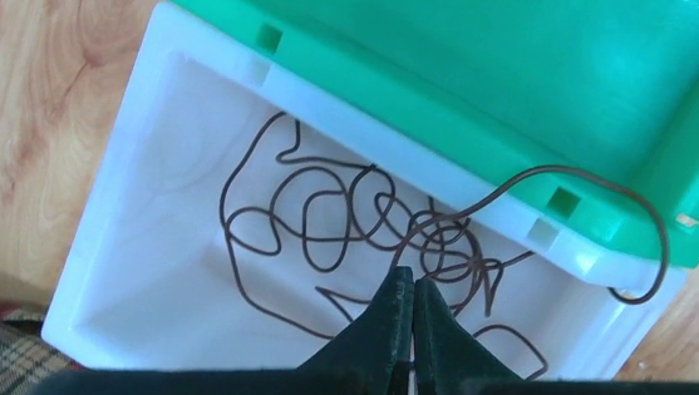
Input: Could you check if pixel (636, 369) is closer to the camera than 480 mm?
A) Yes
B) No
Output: A)
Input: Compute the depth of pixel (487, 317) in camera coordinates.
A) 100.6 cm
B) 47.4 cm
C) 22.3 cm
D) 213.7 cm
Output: C)
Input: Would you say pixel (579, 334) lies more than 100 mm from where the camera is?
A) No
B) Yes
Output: B)
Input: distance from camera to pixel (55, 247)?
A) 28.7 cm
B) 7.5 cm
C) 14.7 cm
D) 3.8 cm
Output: A)
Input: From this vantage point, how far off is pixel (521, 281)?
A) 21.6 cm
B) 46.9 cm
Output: A)
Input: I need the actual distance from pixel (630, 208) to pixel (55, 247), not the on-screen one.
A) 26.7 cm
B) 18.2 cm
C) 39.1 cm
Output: A)
